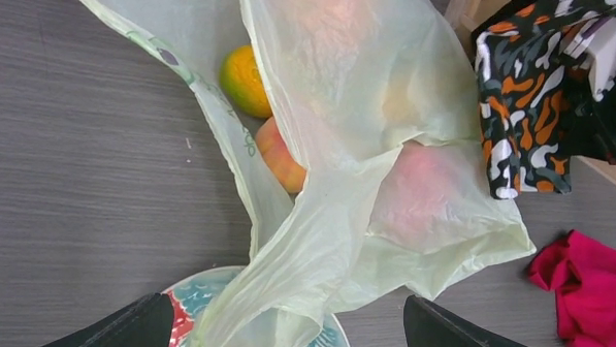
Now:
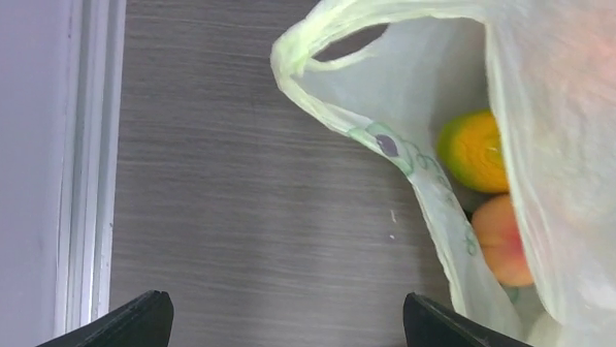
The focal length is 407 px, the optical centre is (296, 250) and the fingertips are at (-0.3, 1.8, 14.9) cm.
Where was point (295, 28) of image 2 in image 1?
out of view
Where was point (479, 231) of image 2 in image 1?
[259, 142]
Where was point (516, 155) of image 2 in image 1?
[264, 55]
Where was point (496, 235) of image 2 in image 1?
[269, 139]
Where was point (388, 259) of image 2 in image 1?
[186, 181]
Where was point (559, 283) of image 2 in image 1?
[302, 140]
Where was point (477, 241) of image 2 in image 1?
[256, 145]
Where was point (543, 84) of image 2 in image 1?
[280, 9]
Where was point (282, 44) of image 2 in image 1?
out of view
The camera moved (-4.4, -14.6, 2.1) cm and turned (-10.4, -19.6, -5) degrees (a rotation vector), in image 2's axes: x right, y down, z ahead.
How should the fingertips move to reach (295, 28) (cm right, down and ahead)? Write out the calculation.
In image 1: out of view, so can't triangulate
Depth: about 21.5 cm
Right of the camera = (x - centre x) * depth / focal length = (295 - 296) * 21.5 / 407 = -0.1 cm
Down from the camera = (y - centre y) * depth / focal length = (28 - 250) * 21.5 / 407 = -11.7 cm
From the fingertips = (right, down, depth) - fingertips = (-0.1, -11.7, 21.5) - (-0.3, 1.8, 14.9) = (0.2, -13.5, 6.6) cm
Would closing now pinch that exact spot? no
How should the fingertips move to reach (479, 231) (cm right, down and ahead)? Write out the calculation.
In image 1: (259, 142)
Lens distortion: small
With the camera's turn undone = (259, 142) rotated by (10.4, 19.6, 5) degrees = (417, 55)
Disparity in y = 55 - 231 = -176 px
Pixels from centre = 55 - 250 = -195 px
Depth = (focal length * move down - pixels from centre * move ahead) / disparity = (407 * (-14.6) - (-195) * 2.1) / (-176) = (-5942.2 - (-409.5)) / (-176) = -5532.7 / (-176) = 31.4 cm
Right of the camera = (x - centre x) * depth / focal length = (479 - 296) * 31.4 / 407 = 14.1 cm
Down from the camera = (y - centre y) * depth / focal length = (231 - 250) * 31.4 / 407 = -1.5 cm
From the fingertips = (right, down, depth) - fingertips = (14.1, -1.5, 31.4) - (-0.3, 1.8, 14.9) = (14.4, -3.3, 16.5) cm
Would closing now pinch that exact spot? no
